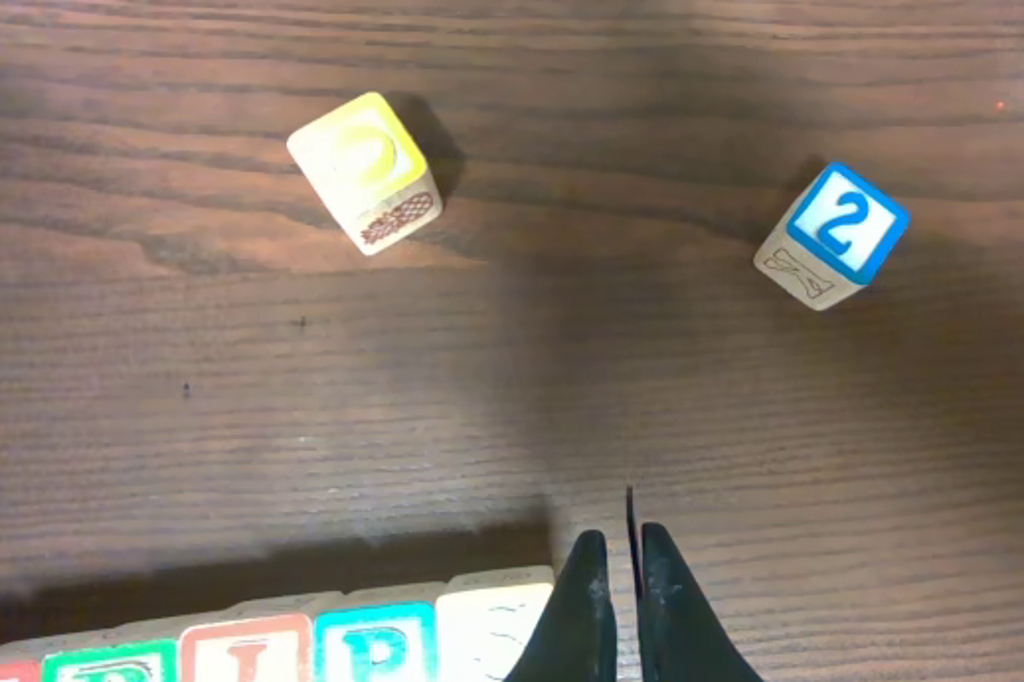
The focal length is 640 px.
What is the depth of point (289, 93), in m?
0.211
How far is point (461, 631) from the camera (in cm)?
15.9
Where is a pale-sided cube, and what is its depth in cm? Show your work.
Position in the image: (352, 149)
Edges: (329, 113), (410, 233)
Size in pixels = √((410 - 329)² + (233 - 113)²) = 145 px
Physical size ≈ 4.0 cm
Distance = focal length × physical size / size in pixels = 640 × 4.0 / 145 = 17.7 cm
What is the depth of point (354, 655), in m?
0.155
